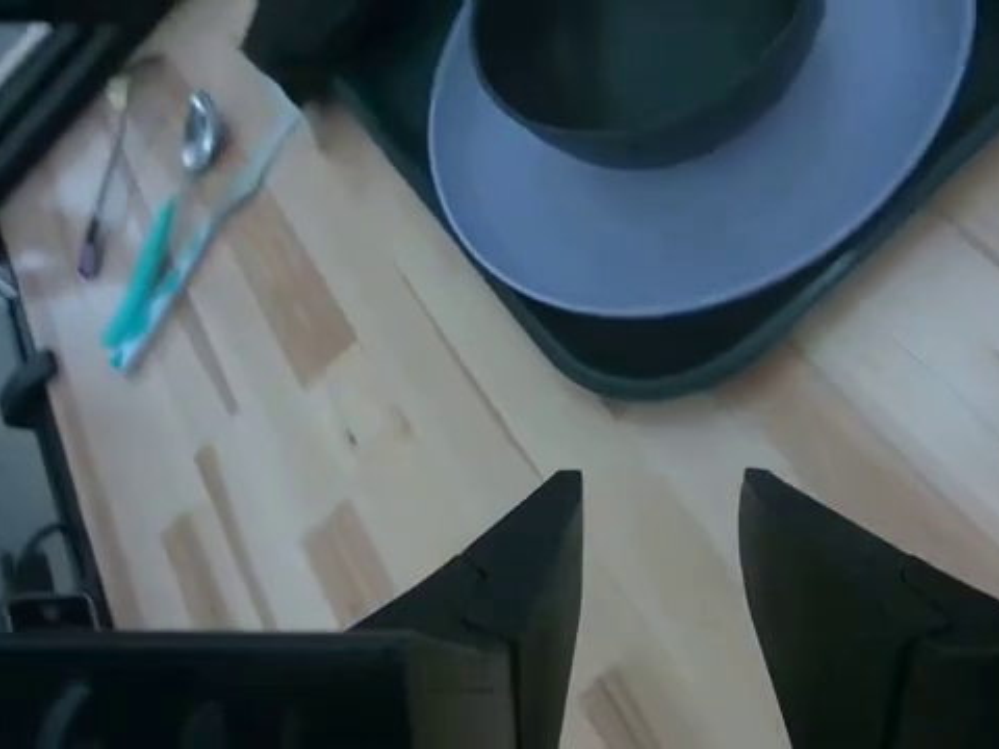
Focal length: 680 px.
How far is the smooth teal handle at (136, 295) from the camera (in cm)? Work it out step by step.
True size ≈ 11.3 cm
Edge pixels: (114, 347), (178, 202)
Apparent size = √((178 − 114)² + (347 − 202)²) = 158 px
Depth = focal length × true size / apparent size = 680 × 11.3 / 158 = 48.6 cm
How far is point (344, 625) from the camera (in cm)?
34.0
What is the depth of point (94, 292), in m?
0.504
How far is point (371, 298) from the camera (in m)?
0.389
